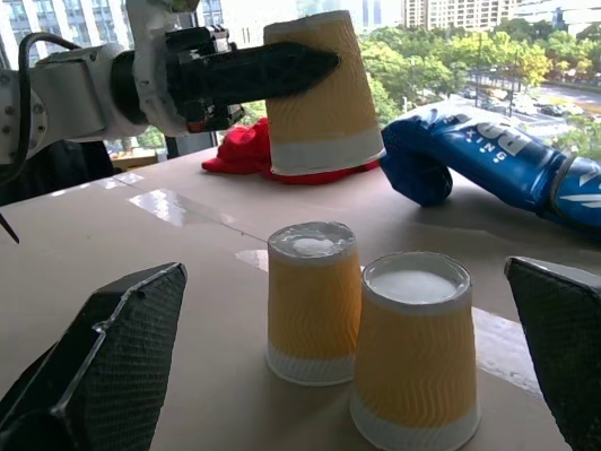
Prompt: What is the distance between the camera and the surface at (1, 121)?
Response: 0.275 m

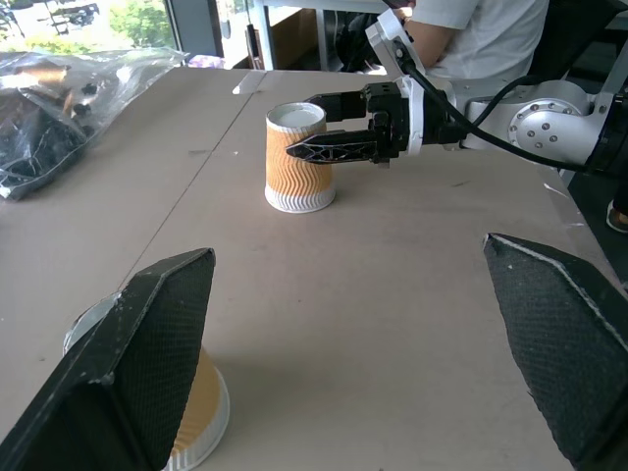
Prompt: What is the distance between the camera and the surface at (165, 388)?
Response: 0.069 m

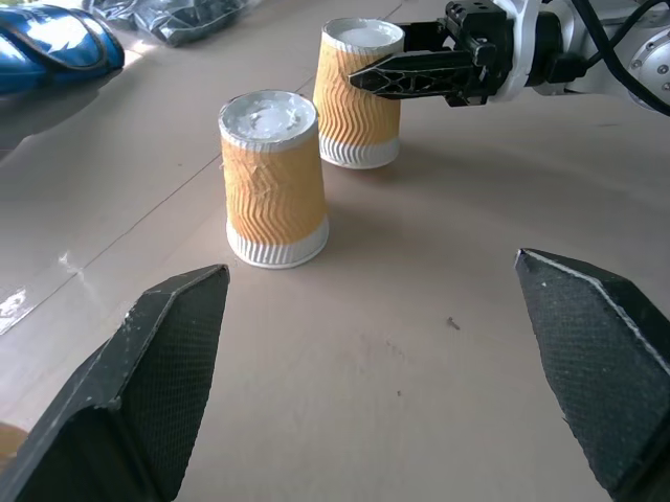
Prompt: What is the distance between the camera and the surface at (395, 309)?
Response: 0.235 m

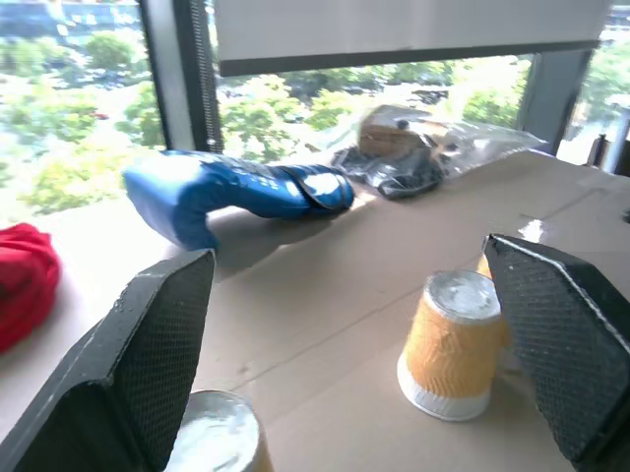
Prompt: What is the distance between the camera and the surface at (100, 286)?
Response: 0.398 m

